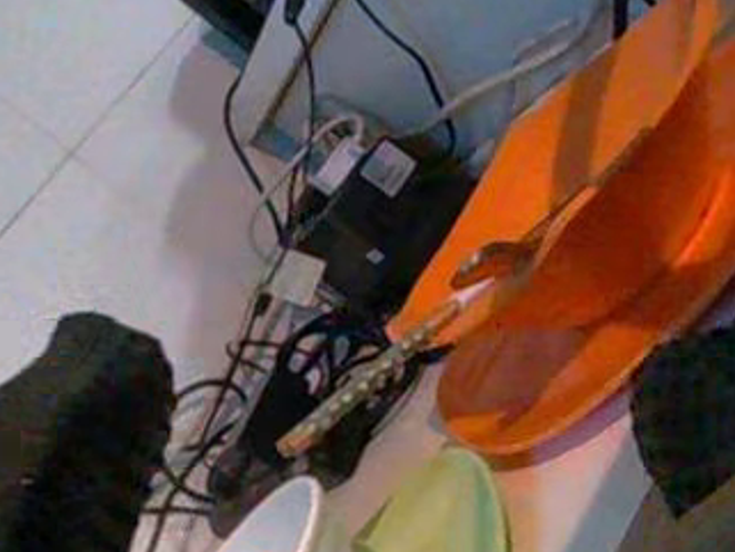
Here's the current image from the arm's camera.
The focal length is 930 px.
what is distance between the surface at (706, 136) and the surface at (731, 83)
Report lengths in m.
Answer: 0.040 m
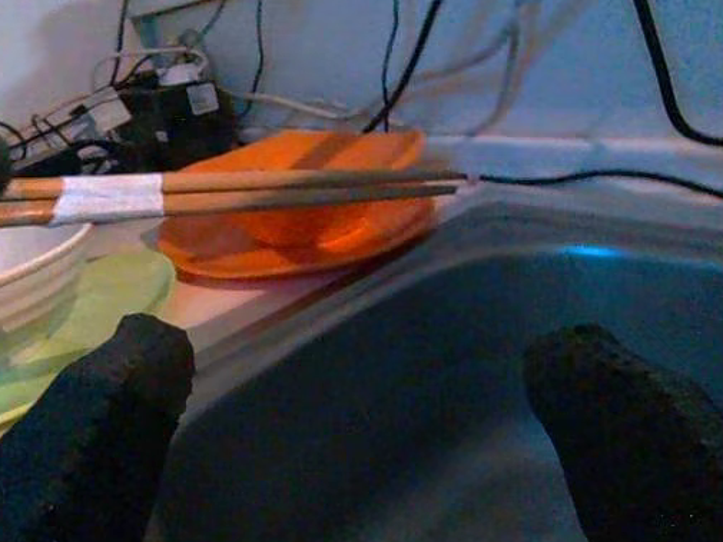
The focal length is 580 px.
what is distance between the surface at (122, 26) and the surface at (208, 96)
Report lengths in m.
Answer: 0.243 m
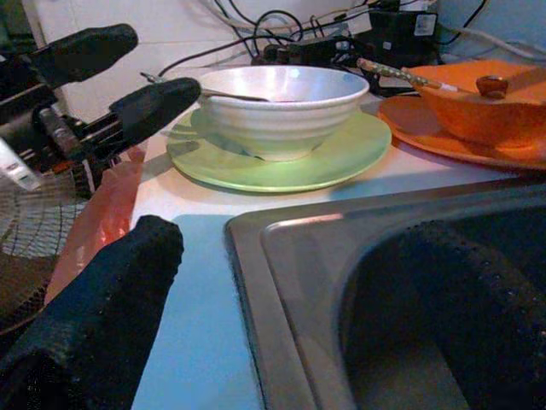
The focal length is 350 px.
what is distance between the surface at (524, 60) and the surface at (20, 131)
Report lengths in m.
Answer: 0.602 m
